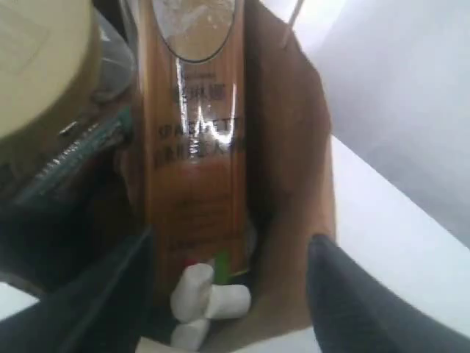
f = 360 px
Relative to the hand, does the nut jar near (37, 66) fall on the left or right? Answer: left
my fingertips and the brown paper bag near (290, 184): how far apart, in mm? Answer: 130
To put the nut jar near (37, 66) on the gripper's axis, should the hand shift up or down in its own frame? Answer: up
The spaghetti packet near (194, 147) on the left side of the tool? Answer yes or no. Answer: yes
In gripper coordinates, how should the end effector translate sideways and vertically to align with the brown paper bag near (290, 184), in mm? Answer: right 40, down 27
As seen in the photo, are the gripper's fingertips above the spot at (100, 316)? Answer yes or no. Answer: yes
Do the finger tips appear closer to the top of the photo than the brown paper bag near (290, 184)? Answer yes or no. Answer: no
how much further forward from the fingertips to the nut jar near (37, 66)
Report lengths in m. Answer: 0.030
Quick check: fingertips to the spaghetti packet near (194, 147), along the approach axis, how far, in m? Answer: 0.115
